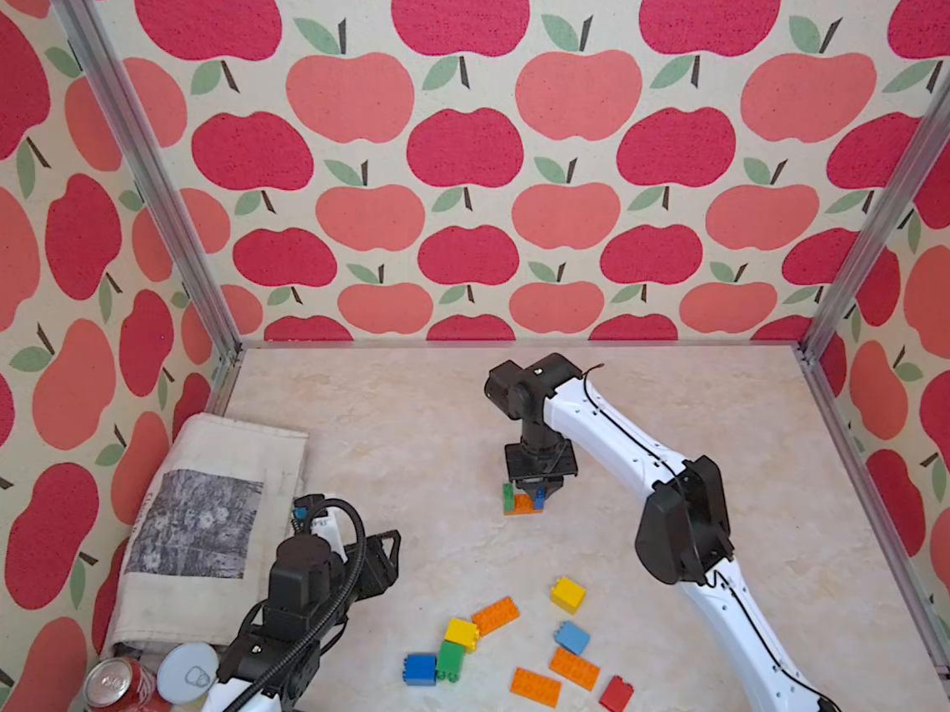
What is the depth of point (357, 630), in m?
0.870
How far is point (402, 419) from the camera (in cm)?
113.2
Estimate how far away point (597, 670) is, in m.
0.831
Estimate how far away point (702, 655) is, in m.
0.845
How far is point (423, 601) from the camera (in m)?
0.911
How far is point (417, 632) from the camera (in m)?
0.874
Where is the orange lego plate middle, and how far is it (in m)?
(566, 664), 0.834 m
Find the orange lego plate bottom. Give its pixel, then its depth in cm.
(537, 689), 81.2 cm
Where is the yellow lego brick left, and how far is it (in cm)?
(465, 633), 84.4 cm
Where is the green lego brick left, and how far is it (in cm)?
(450, 655), 83.2 cm
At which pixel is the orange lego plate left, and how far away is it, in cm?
(500, 615), 88.0 cm
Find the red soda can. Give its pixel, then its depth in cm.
(137, 690), 73.0 cm
